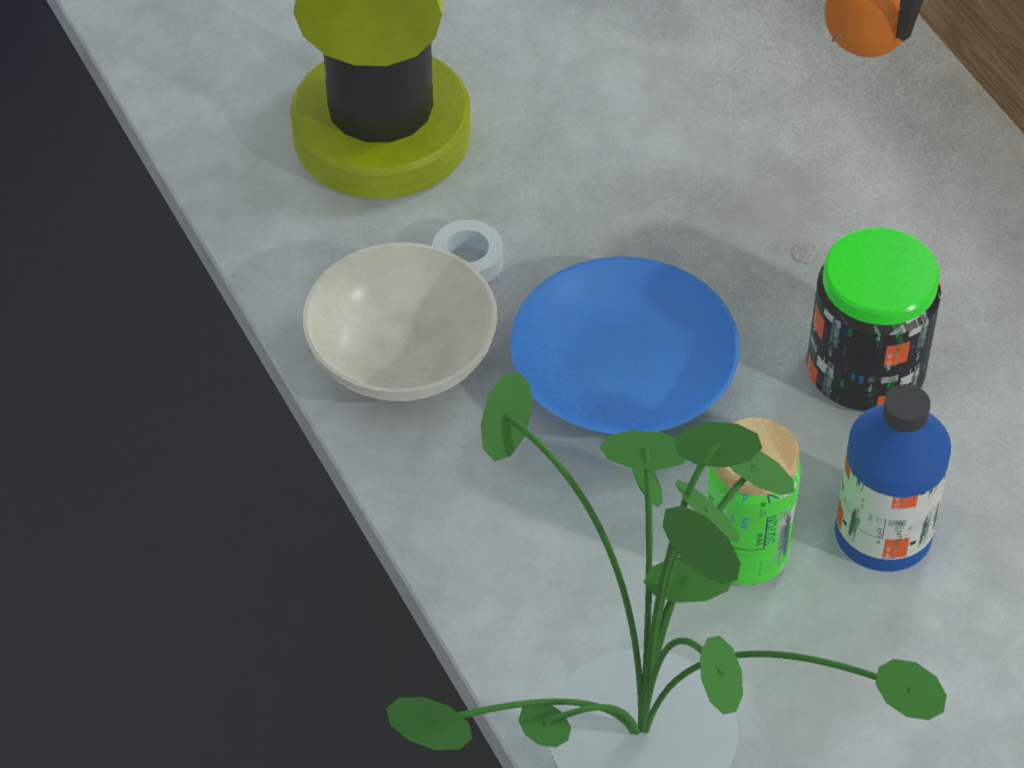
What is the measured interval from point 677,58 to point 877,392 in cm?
38.4

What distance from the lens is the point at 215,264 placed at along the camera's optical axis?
6.699 ft

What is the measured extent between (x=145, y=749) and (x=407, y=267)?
75.8 cm

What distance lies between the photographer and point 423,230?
2061mm

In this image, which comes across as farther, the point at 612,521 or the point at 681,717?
the point at 612,521

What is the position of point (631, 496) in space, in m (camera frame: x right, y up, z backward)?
(0.084, -0.079, -1.907)

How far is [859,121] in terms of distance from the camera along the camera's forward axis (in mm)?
2132

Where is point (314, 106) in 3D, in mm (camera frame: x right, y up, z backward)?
(-152, 214, -2094)

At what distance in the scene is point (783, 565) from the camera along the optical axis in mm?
1859

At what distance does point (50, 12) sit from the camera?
3183mm

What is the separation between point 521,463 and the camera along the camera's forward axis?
1.925 meters

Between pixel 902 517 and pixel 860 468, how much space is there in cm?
4.9

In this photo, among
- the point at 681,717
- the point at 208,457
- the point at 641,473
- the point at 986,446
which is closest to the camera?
the point at 641,473

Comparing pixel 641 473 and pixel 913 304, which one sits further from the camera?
pixel 913 304

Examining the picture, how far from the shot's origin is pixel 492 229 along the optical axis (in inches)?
80.17

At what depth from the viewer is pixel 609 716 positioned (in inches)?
65.86

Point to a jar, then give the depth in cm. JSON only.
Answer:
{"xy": [873, 317], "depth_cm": 187.1}

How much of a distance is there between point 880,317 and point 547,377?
24.9cm
